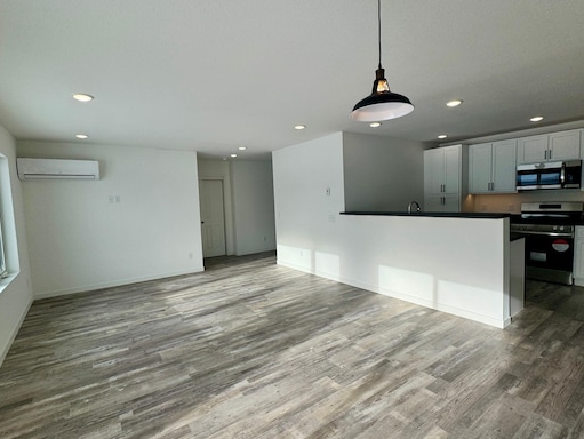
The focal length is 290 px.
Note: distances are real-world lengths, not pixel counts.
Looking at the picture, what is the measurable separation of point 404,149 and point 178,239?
16.0 feet

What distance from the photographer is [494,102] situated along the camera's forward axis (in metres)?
3.58

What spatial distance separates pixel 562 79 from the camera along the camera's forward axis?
2.92m

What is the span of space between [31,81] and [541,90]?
4.96m

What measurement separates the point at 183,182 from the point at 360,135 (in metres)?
3.59

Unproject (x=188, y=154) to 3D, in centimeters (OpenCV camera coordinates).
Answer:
(-216, -133, 595)

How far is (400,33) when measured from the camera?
197cm

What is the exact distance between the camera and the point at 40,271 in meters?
4.66

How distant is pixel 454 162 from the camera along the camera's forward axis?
5832mm

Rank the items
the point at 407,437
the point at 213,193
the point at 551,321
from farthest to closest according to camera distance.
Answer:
the point at 213,193 → the point at 551,321 → the point at 407,437

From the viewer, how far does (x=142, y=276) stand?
558cm

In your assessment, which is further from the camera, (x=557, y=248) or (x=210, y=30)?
(x=557, y=248)

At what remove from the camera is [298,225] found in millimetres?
6051

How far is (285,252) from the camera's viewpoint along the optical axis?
21.4 feet

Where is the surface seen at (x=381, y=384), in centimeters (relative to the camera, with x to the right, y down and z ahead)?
(69, 129, 230)

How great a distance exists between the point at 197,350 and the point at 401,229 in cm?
305

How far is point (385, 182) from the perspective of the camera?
5.54 meters

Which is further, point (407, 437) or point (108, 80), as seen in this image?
point (108, 80)

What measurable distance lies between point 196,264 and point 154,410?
4295 mm

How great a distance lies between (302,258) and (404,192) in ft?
7.97

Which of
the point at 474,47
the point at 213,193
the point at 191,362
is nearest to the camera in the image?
the point at 474,47

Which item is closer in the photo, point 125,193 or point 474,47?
point 474,47

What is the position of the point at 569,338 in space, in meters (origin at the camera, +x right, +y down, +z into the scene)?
(2.71, 1.17, 2.94)
